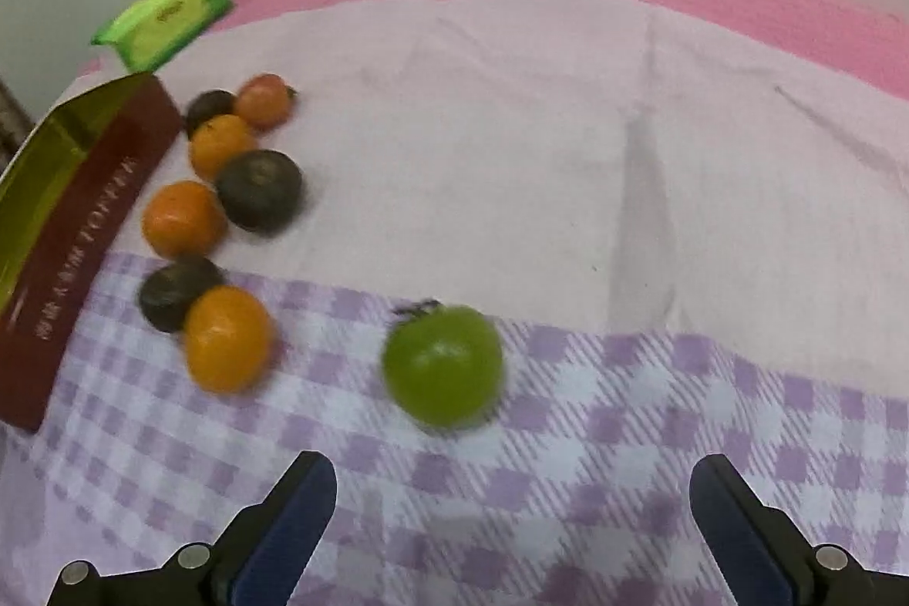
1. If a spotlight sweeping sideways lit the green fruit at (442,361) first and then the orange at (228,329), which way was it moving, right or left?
left
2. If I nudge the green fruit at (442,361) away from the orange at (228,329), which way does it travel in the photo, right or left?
right
